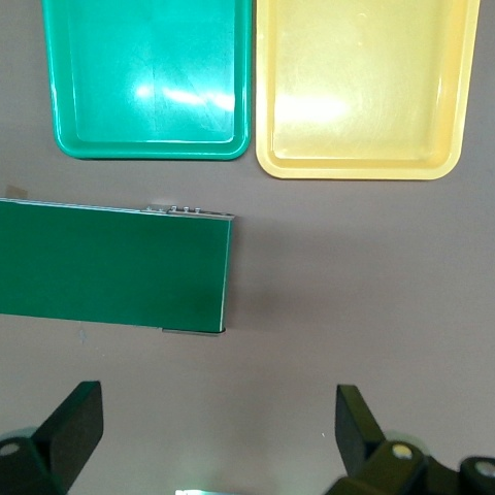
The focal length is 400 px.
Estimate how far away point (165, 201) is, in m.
0.553
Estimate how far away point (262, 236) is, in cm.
56.4
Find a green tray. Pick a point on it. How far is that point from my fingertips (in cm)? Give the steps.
Where the fingertips would meet: pixel (222, 394), depth: about 16.4 cm
Green tray: pixel (151, 74), depth: about 51.4 cm
Ahead = object depth - fingertip depth = 51.4 - 16.4 = 35.0 cm
Right of the fingertips: about -11.6 cm
Down from the fingertips: about -28.6 cm
Total distance = sqrt(ahead^2 + right^2 + down^2) = sqrt(35.0^2 + (-11.6)^2 + (-28.6)^2) = 46.7 cm
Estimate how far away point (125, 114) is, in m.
0.526
